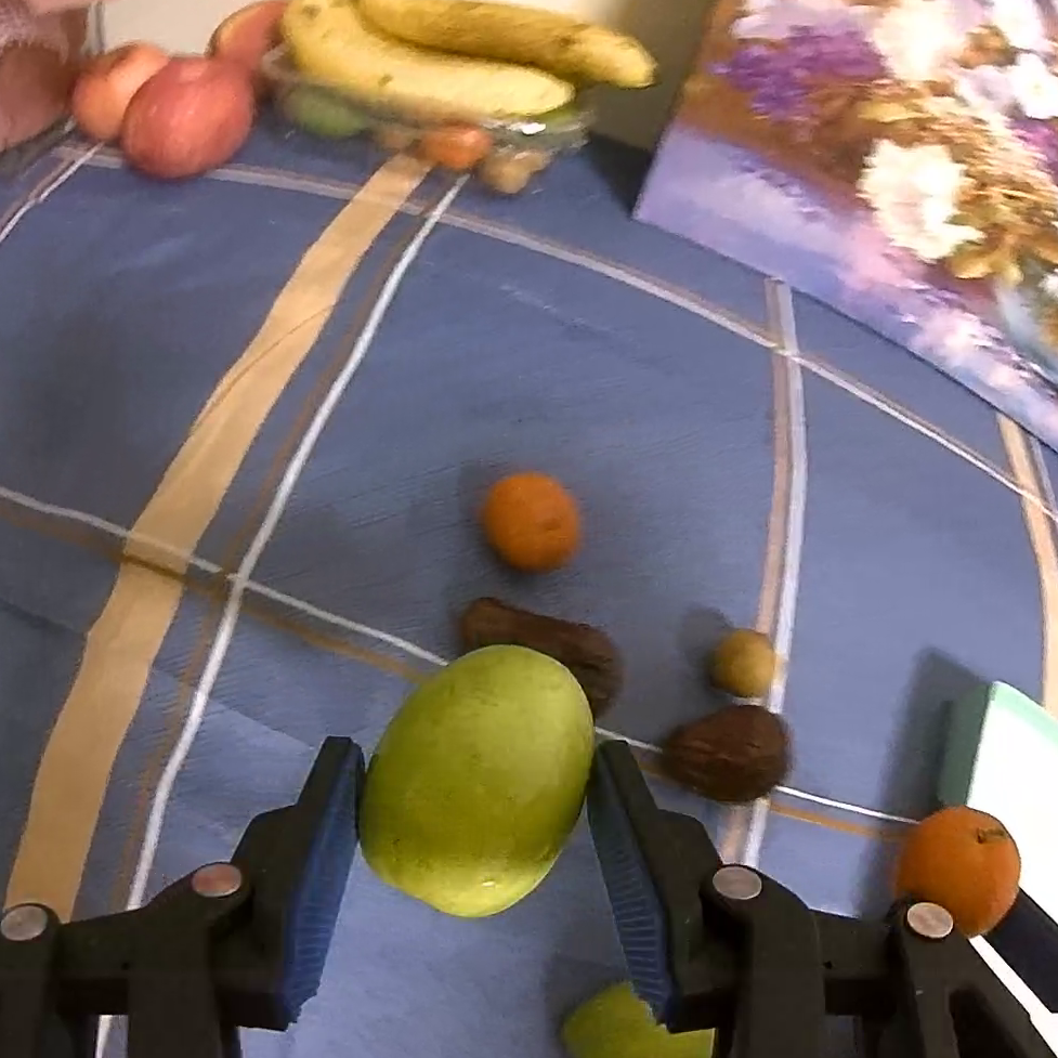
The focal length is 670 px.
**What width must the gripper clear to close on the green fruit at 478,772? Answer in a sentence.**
I'd put it at 1.4 inches.

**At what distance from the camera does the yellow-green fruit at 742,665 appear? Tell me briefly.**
Maybe 8.6 inches.

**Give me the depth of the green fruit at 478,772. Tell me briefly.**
Approximately 3.9 inches.

